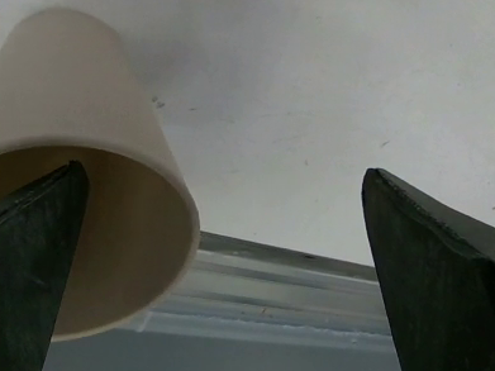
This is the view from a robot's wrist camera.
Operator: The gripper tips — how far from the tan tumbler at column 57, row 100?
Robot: about 2.1 inches
